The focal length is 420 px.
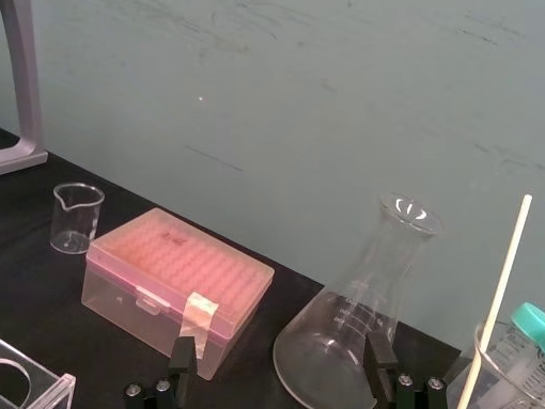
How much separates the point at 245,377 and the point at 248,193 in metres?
0.437

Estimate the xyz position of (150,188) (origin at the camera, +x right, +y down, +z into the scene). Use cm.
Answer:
(-22.6, -2.9, 76.7)

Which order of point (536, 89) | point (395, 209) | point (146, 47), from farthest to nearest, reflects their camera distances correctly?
1. point (146, 47)
2. point (536, 89)
3. point (395, 209)

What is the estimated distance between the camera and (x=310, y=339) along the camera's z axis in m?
0.296

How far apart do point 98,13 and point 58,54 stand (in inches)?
4.60

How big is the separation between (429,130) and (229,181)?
322mm

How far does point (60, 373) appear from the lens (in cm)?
25.2

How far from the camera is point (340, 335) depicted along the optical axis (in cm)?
28.4

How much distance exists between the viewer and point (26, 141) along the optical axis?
0.436m

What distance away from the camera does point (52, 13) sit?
27.88 inches

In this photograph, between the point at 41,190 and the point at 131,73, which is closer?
the point at 41,190

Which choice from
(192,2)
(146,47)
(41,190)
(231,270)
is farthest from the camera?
(146,47)

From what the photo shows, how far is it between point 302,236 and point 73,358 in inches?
18.95

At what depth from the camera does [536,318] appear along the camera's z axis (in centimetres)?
27.3

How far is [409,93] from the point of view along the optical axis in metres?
0.591

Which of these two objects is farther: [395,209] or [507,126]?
[507,126]

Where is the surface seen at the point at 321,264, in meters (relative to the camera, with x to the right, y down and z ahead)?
(0.081, 0.101, 0.714)

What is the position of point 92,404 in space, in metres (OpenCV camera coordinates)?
(-0.106, 0.118, 0.242)

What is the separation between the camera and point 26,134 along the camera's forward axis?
1.415 feet

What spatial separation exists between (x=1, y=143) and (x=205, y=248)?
0.304 m

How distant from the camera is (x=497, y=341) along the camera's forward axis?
293 millimetres

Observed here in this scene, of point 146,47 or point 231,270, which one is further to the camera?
point 146,47

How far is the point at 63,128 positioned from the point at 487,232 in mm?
750
